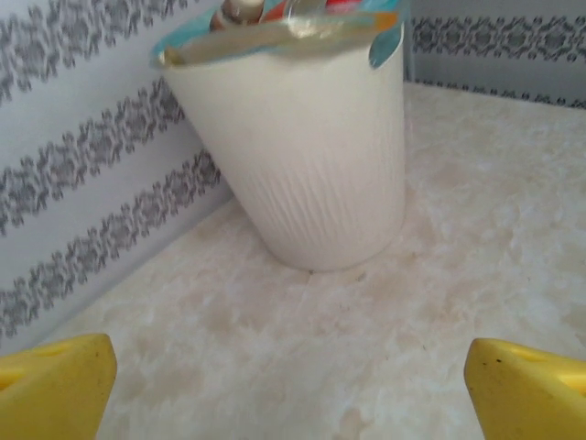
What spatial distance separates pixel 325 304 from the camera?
0.451 meters

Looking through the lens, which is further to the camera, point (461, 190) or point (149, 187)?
point (149, 187)

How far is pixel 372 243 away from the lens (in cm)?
45.5

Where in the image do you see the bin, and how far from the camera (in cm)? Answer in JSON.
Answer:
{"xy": [302, 157], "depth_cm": 33.9}

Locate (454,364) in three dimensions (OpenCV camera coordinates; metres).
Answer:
(0.167, 0.141, 0.356)

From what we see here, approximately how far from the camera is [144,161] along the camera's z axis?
564 millimetres

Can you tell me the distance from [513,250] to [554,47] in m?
0.410

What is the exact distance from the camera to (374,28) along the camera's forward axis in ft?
0.890

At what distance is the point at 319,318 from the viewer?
1.443 ft

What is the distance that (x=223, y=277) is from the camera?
53.7 centimetres

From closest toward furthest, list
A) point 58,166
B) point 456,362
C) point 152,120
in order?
point 456,362, point 58,166, point 152,120

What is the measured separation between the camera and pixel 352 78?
0.298m

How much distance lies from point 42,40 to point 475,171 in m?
0.602

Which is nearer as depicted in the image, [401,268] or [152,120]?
[401,268]

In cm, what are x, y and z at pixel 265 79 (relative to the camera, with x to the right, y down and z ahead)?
(-1.6, -11.2, 28.1)

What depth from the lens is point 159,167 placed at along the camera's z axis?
1.910 ft

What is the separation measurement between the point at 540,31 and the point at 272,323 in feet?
2.113

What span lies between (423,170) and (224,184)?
1.138 feet
